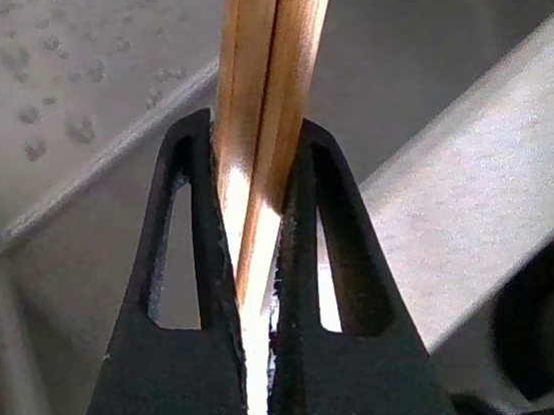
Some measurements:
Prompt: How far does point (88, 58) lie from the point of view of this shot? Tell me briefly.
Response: The photo places point (88, 58) at a depth of 450 mm.

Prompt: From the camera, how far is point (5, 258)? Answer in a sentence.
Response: The distance between the camera and point (5, 258) comes out to 431 mm.

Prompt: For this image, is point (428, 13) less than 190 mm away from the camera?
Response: No

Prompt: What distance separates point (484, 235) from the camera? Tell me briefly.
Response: Point (484, 235) appears at a camera distance of 372 mm.

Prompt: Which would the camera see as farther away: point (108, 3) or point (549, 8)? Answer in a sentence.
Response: Of point (108, 3) and point (549, 8), the one with the larger depth is point (108, 3).

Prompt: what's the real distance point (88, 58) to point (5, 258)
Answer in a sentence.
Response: A straight line from point (88, 58) to point (5, 258) would be 154 mm long.

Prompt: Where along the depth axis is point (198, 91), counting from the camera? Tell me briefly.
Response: The distance from the camera to point (198, 91) is 492 mm.

